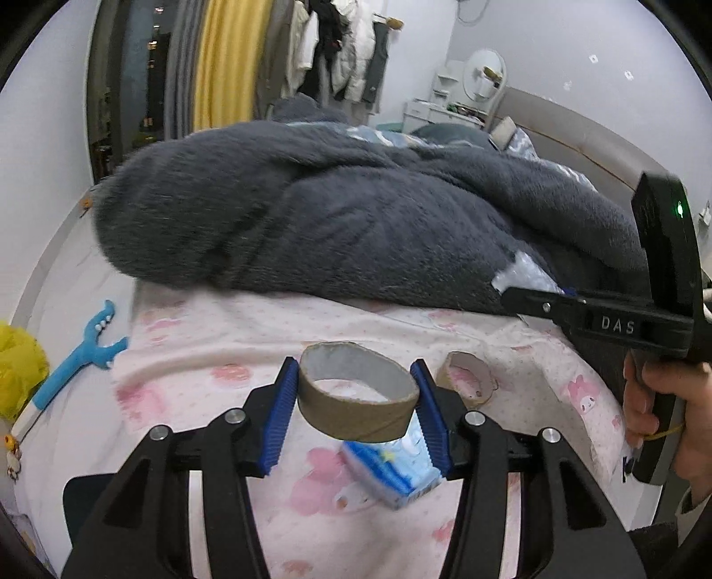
Query: Distance from camera to the bed near (214, 356): does it exceed 30 centimetres? Write 1 for yes and 0 for no.
Result: 0
Query: How far off is the cardboard tape core near (356, 401) from whoever took this picture? Answer in a sentence.
Result: In camera coordinates, the cardboard tape core near (356, 401) has a depth of 9.2 centimetres.
Query: Does the spot at (271, 154) lie farther from the camera than the spot at (181, 197)? Write 1 for yes and 0 for no.
Result: 1
Query: Please determine whether the spot at (408, 193) is closer to the camera than the spot at (415, 340). Write 1 for yes and 0 for no.
Result: 0
Query: Depth estimate for the spot at (451, 405), please. Answer in a sentence.
Result: Looking through the camera, the spot at (451, 405) is about 8.4 centimetres away.
Query: What distance is the spot at (439, 516) from the camera at? Answer in a sentence.
Result: The distance between the lens and the spot at (439, 516) is 12.0 centimetres.
